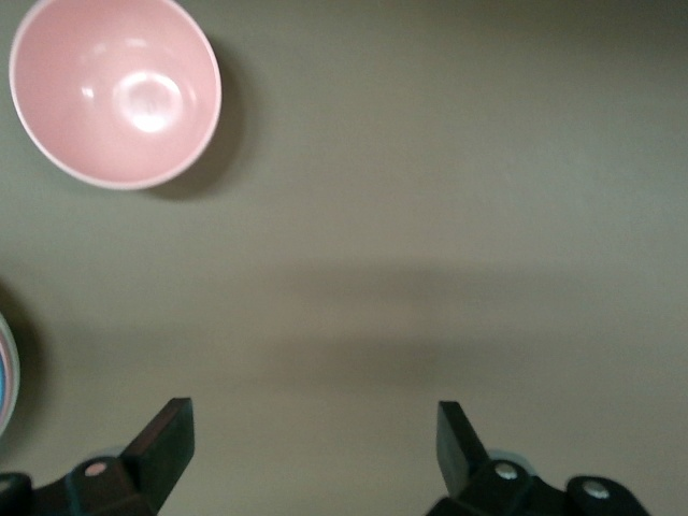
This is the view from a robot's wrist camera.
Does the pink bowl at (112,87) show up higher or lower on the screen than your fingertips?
Higher

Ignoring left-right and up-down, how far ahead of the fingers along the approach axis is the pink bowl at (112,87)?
Roughly 17.2 centimeters

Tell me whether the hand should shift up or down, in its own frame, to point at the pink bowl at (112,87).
Up

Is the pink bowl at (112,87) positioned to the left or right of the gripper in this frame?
Left

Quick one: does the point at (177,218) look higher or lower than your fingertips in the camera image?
Higher

